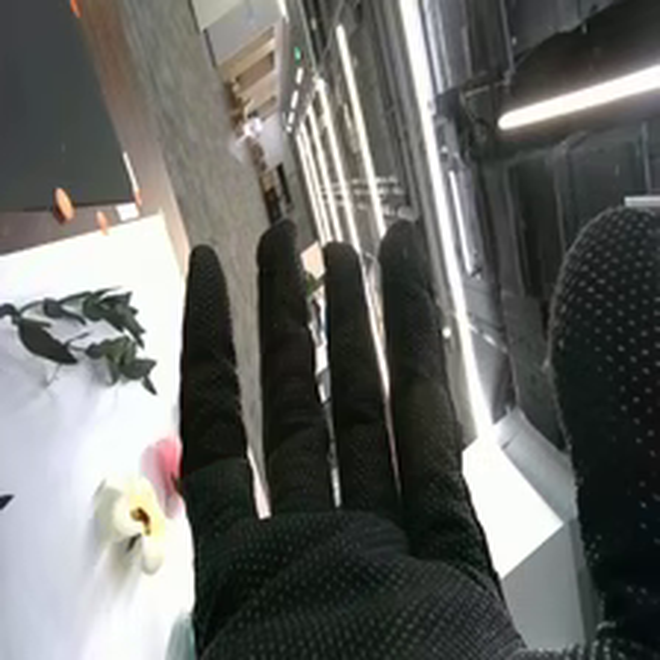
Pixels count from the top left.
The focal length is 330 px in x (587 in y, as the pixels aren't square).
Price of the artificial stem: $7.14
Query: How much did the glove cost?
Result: The photo doesn't show what the glove cost, so I can't tell.
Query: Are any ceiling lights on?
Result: Yes, they're on.
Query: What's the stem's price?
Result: $7.14
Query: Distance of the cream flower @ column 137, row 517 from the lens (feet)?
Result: 0.7
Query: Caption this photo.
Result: A black dotted glove reaches out beside a white surface with flowers and leaves, under bright strip lights.
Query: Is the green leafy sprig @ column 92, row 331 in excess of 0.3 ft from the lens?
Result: yes
